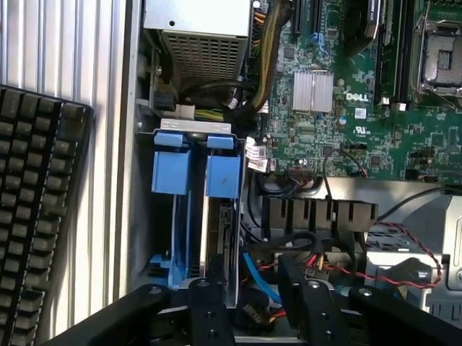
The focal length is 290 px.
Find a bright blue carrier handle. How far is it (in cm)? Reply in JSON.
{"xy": [222, 175], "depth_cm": 18.2}
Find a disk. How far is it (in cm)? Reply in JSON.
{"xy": [218, 231], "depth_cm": 19.0}
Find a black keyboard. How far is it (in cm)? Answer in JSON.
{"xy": [36, 217], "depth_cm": 30.1}
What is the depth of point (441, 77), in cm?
32.7
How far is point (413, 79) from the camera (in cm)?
32.6
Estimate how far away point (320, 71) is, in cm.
31.6
